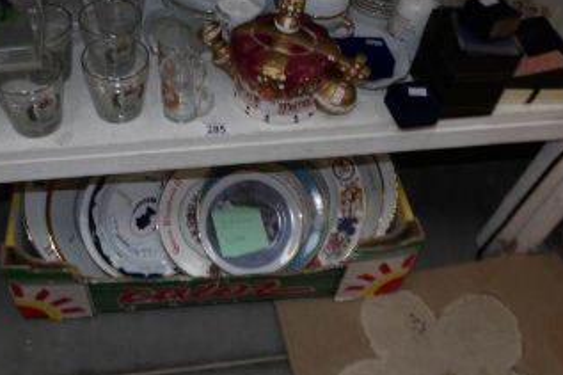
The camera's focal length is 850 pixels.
Of the lidded tureen seen at column 286, row 64 and pixel column 558, row 173, the camera is farther from pixel column 558, row 173.
The distance between the lens and the cardboard box seen at column 192, row 290 is four feet.
The z-distance from the camera to the black jewellery box seen at column 464, row 66 is four feet.
The photo places the commemorative plate seen at column 315, row 214 at a depth of four feet.
In this image, the depth of pixel column 400, row 301 is roughly five feet.
